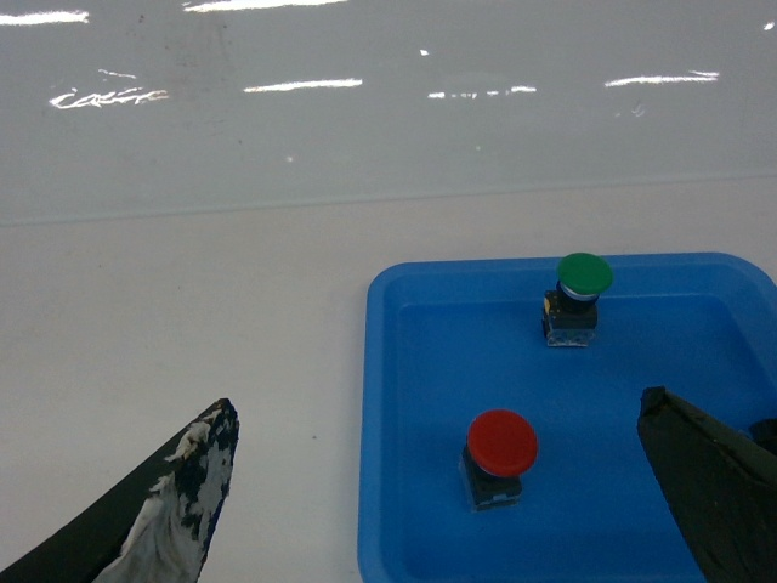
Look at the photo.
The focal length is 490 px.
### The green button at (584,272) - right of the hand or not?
yes

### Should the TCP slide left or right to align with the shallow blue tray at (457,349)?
To grasp the shallow blue tray at (457,349), the jaws have to slide right.

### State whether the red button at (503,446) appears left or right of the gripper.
The side of the gripper that the red button at (503,446) is on is the right.

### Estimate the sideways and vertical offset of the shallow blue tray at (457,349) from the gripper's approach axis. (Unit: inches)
The in-plane displacement from the gripper axis to the shallow blue tray at (457,349) amounts to 2 inches right and 6 inches down.

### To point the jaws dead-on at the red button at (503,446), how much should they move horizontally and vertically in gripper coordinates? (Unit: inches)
Aligning the claw with the red button at (503,446) in the gripper's frame takes 2 inches right and 5 inches down.

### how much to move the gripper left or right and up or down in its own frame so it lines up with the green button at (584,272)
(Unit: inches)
In the gripper frame, pointing the fingers straight at the green button at (584,272) calls for a shift of 5 inches right and 3 inches down.

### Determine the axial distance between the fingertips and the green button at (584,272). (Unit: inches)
The green button at (584,272) lies ahead of the gripper tips, along the gripper axis, by 9 inches.

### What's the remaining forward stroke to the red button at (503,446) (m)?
The forward offset of the red button at (503,446) from the gripper's fingertips along the gripper's pointing direction is 0.11 metres.

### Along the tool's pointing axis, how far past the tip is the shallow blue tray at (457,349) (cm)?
The fingertips would draw level with the shallow blue tray at (457,349) after a forward move of 25 centimetres.

